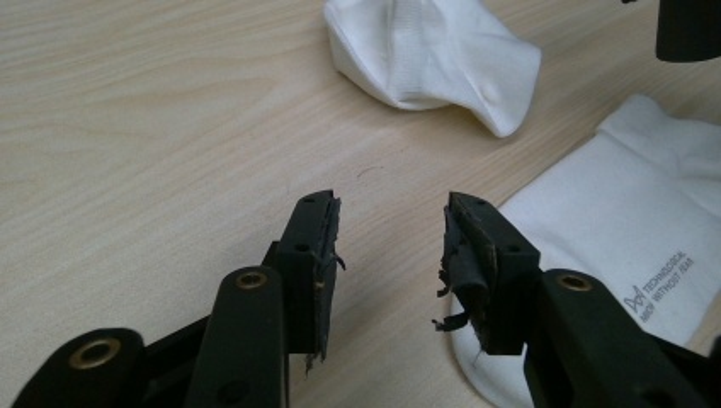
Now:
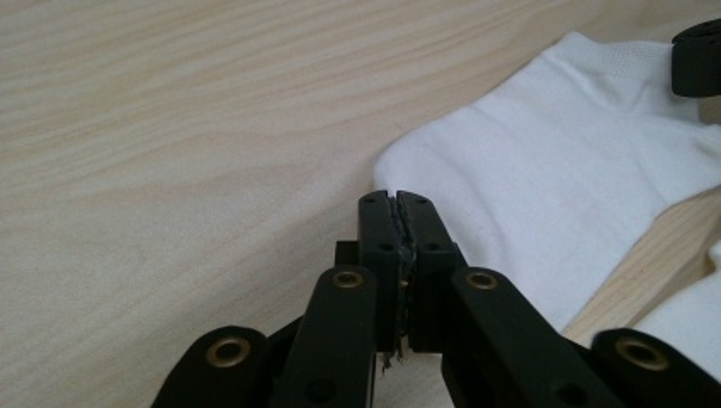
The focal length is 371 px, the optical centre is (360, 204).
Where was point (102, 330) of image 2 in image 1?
[118, 190]
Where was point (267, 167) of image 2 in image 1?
[240, 81]
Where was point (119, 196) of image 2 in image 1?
[124, 102]
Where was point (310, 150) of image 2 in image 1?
[273, 69]
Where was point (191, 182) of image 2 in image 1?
[180, 92]
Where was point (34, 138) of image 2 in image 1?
[53, 65]
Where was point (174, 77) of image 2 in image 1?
[160, 21]
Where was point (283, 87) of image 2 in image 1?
[249, 27]
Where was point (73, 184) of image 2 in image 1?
[87, 95]
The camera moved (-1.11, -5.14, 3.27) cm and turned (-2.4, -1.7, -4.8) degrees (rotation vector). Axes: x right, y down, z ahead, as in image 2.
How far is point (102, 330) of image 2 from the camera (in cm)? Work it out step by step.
Match in image 1: (118, 190)
Lens distortion: small
Corrected for the turn = (118, 190) rotated by (2.4, 1.7, 4.8) degrees = (135, 155)
Disparity in y = 155 - 330 = -175 px
Pixels from centre = 155 - 204 = -49 px
Depth = (focal length * move down - pixels from centre * move ahead) / disparity = (371 * (-5.14) - (-49) * 3.27) / (-175) = (-1906.94 - (-160.23)) / (-175) = -1746.71 / (-175) = 10.0 cm
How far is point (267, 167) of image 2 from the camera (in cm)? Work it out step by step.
Match in image 1: (240, 81)
Lens distortion: small
Corrected for the turn = (240, 81) rotated by (2.4, 1.7, 4.8) degrees = (262, 55)
Disparity in y = 55 - 167 = -112 px
Pixels from centre = 55 - 204 = -149 px
Depth = (focal length * move down - pixels from centre * move ahead) / disparity = (371 * (-5.14) - (-149) * 3.27) / (-112) = (-1906.94 - (-487.23)) / (-112) = -1419.71 / (-112) = 12.7 cm
